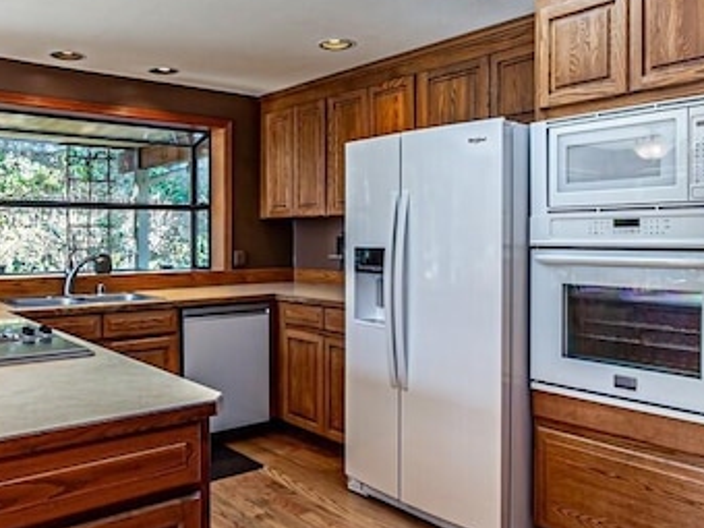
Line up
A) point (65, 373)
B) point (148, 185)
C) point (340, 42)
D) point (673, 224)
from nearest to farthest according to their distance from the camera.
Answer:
point (65, 373) < point (673, 224) < point (340, 42) < point (148, 185)

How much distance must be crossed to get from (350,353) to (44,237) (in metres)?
2.05

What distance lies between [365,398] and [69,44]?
2.33 m

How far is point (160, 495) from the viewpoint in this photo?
1346 mm

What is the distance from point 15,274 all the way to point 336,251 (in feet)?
6.56

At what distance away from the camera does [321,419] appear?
383 cm

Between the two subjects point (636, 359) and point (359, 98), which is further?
point (359, 98)

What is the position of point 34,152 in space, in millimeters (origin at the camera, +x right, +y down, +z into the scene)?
(-1879, -660, 3990)

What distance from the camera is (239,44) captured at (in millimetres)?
3568

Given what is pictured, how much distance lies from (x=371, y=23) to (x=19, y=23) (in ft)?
5.35

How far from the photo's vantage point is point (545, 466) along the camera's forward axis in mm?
2665

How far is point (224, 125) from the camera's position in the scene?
4689 millimetres

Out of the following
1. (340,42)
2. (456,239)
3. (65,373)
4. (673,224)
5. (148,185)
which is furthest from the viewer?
(148,185)

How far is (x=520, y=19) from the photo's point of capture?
326cm

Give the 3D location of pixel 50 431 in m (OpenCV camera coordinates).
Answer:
(-0.53, 0.30, 1.19)

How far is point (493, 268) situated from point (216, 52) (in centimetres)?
202

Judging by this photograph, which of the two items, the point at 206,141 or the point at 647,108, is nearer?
the point at 647,108

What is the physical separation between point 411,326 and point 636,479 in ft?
3.29

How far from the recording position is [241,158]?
479 centimetres

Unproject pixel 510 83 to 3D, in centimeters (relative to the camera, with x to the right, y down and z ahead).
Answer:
(74, -84, 334)

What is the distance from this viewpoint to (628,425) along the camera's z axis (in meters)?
2.41

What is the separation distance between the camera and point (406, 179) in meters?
2.94

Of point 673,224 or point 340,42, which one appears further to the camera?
point 340,42
